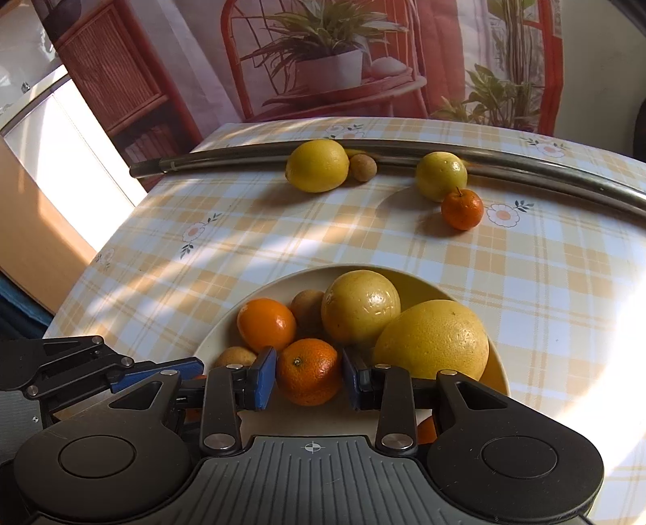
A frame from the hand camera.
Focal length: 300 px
<question>To pick up the large yellow citrus at column 317, row 166, how wide is it across? Report lengths in cm.</question>
<answer>6.1</answer>
<question>Work out which of the yellow-green fruit at column 438, row 334 and the large yellow citrus at column 317, row 166 is closer to the camera.</question>
<answer>yellow-green fruit</answer>
<question>Depth to the mandarin at column 265, row 323, please. Report lengths in cm.</question>
<answer>18.3</answer>
<question>If I'm looking through this camera, how far away is the crowded cream plate at column 283, row 418? Report lengths in cm.</question>
<answer>17.2</answer>
